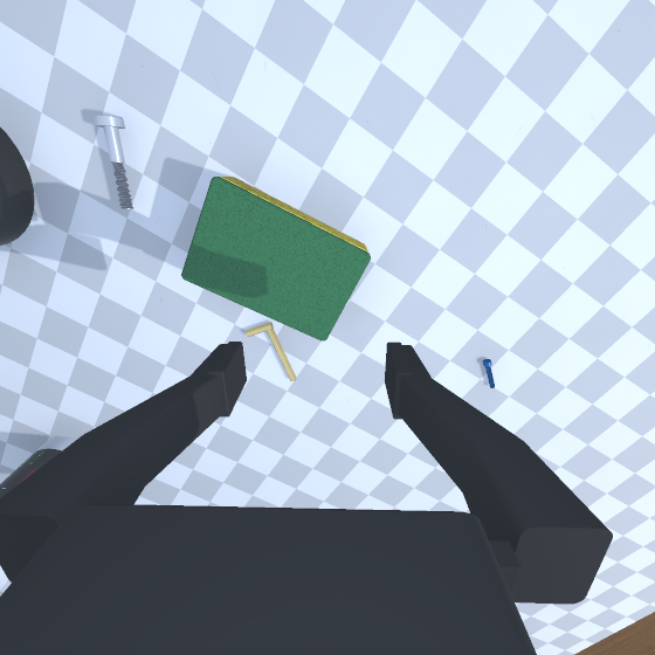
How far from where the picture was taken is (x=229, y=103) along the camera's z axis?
0.202 meters

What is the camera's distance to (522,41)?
0.187 m

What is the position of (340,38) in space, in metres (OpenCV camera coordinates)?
(0.008, -0.163, 0.188)

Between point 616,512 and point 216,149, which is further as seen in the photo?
point 616,512

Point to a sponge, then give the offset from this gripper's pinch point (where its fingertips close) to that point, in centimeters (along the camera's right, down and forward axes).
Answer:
[273,257], offset (-2.7, -5.8, 4.9)

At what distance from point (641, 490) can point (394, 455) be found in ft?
0.812

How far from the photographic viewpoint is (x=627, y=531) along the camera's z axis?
351mm

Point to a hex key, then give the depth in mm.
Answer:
[275,344], 262 mm

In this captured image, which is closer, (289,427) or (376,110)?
(376,110)

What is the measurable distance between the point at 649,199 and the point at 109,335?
15.73 inches

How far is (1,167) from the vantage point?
0.201 m

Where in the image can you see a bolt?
[116, 154]

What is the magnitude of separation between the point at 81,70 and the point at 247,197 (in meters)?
0.126

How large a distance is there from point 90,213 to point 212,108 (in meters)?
0.111

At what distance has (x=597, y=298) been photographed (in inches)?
9.76

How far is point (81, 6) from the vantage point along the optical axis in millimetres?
184

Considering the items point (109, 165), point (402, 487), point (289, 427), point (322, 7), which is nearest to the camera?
point (322, 7)

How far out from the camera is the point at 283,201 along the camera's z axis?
0.735ft

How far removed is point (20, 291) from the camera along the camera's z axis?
254mm

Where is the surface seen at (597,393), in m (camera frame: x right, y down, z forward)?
(0.227, 0.056, 0.282)
